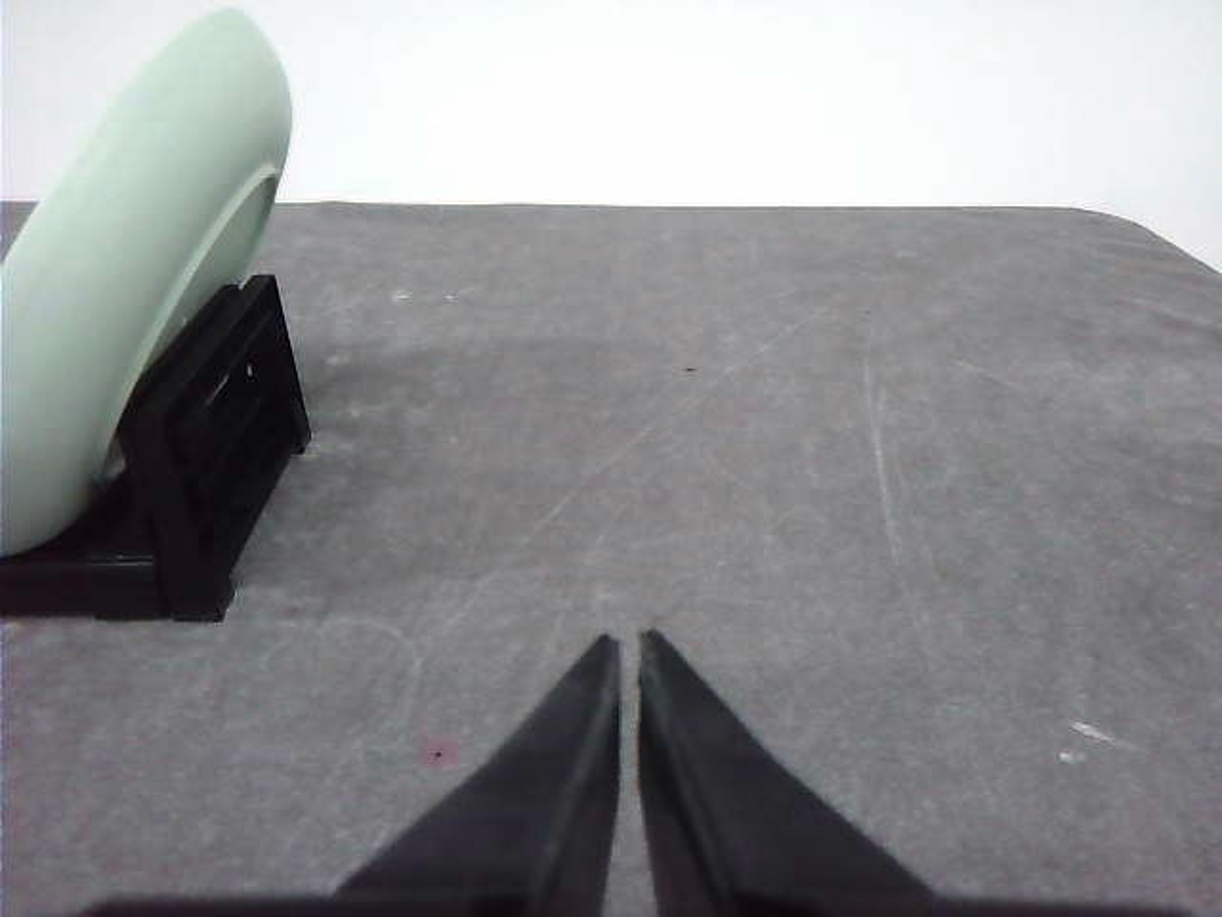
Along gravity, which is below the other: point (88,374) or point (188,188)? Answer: point (88,374)
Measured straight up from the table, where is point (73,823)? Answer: 0.0 centimetres
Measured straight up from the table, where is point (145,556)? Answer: 2.3 centimetres
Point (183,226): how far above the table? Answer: 13.0 centimetres
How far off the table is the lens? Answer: 20.7 centimetres
